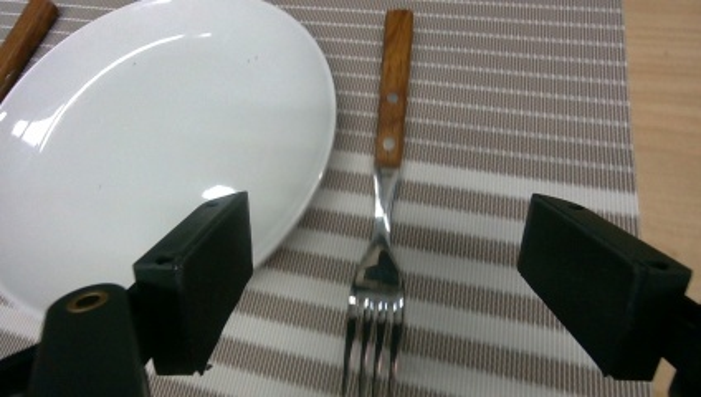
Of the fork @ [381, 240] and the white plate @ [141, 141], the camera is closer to the fork.
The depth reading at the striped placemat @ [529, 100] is 7.5 inches.
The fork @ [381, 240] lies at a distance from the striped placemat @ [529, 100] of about 4.3 inches.
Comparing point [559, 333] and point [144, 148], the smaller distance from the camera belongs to point [559, 333].
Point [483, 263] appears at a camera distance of 6.3 inches.
